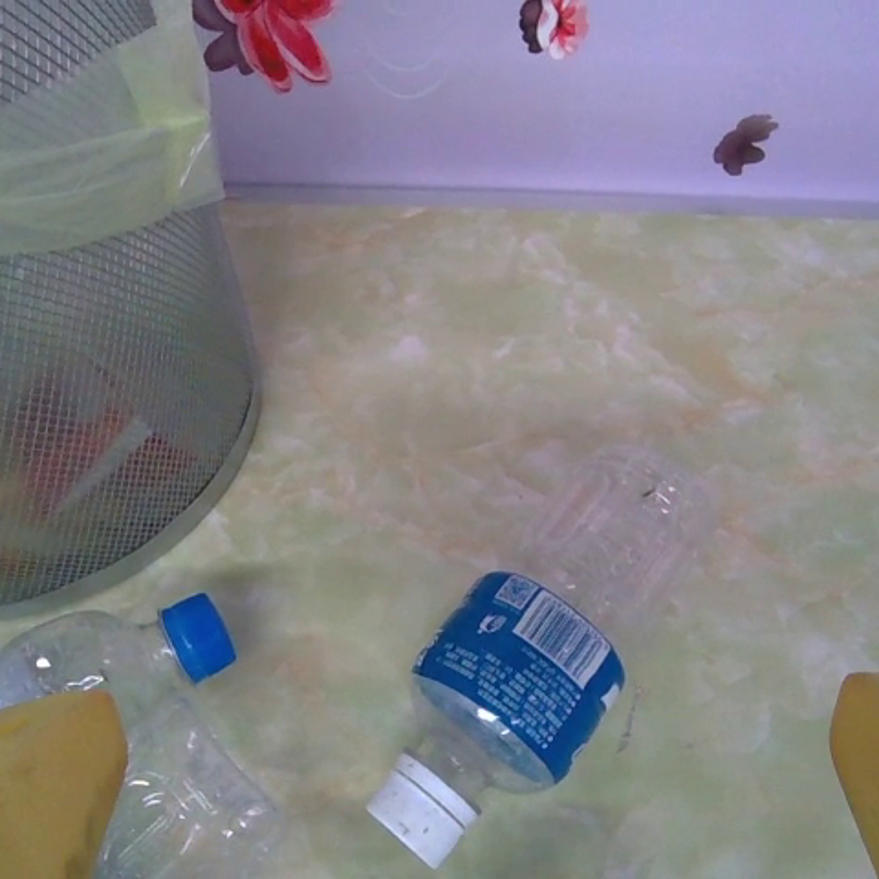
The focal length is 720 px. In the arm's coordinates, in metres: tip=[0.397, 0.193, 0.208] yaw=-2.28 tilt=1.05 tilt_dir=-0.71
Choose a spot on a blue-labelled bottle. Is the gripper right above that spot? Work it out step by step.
Blue-labelled bottle: at (520, 676)
Where the gripper would land: (481, 857)
Error right in the picture ≈ 0.013 m
Error up in the picture ≈ 0.044 m
Picture right, in the arm's axes = (cos(yaw), sin(yaw)) = (cos(-2.28), sin(-2.28)) = (-0.651, -0.759)
Picture up, in the arm's axes = (-sin(yaw), cos(yaw)) = (0.759, -0.651)
Move = error right × picture right + error up × picture up = 0.013 × (-0.651, -0.759) + 0.044 × (0.759, -0.651) = (0.025, -0.039) m
Goal = tip + move = (0.397, 0.193) + (0.025, -0.039) = (0.422, 0.154) m
Distance to move = √(0.025² + (-0.039)²) = 0.046 m
Lined up (within 0.02 m)? 0.046 ≥ 0.02, so no
